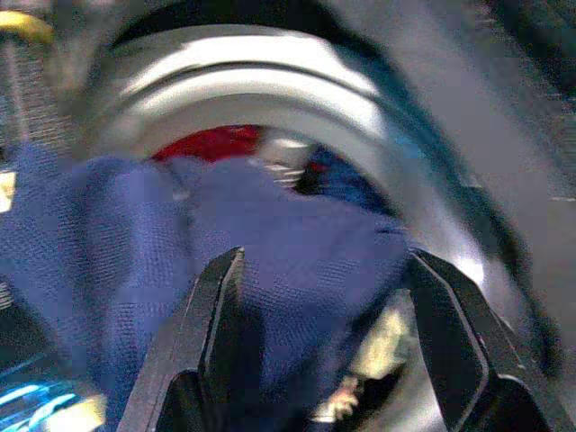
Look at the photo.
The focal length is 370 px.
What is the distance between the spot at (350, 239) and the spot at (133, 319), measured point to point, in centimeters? 7.1
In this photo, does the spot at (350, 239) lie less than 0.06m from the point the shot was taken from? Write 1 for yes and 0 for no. 0
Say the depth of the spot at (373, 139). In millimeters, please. 421
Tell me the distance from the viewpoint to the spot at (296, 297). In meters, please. 0.109
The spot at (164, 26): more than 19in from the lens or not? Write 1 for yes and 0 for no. 0
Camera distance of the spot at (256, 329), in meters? 0.105
